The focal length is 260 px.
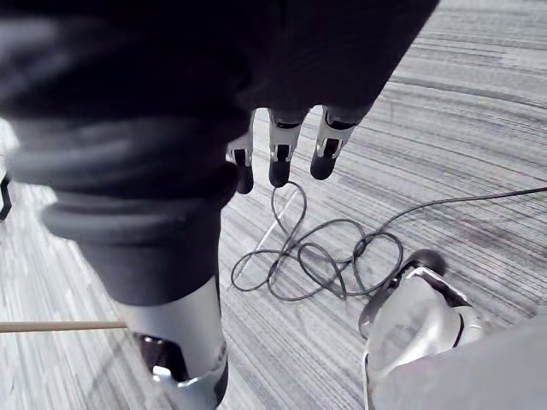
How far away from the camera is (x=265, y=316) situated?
0.61 metres

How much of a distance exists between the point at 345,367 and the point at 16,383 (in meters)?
1.54

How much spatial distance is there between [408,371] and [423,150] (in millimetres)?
478

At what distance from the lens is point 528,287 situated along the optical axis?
0.40 meters

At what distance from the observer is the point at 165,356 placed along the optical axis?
0.07 meters

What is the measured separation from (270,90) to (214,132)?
26 mm

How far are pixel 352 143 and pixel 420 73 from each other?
0.668 feet

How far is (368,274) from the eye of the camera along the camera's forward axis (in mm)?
523

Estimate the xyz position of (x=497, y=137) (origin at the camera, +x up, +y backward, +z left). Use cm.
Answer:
(14.2, -47.3, -42.6)

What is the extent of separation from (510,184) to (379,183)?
214 millimetres

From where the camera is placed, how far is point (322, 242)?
0.59m

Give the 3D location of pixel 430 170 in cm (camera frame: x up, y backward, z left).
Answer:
(9.0, -52.0, -33.0)

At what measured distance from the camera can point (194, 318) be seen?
0.07m

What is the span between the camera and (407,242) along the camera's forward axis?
50.5cm

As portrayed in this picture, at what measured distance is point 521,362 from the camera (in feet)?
0.45

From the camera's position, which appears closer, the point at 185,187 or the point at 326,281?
the point at 185,187

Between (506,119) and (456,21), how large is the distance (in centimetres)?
26.5

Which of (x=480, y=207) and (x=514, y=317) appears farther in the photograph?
(x=480, y=207)

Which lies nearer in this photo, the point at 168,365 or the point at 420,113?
the point at 168,365

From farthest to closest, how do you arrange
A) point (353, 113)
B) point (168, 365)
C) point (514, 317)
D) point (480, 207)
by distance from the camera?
point (480, 207) → point (514, 317) → point (353, 113) → point (168, 365)

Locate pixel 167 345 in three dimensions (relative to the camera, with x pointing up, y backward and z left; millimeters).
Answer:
(-33, -67, 25)

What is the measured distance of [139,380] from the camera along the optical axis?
0.77 meters

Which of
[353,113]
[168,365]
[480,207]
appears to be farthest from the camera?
[480,207]
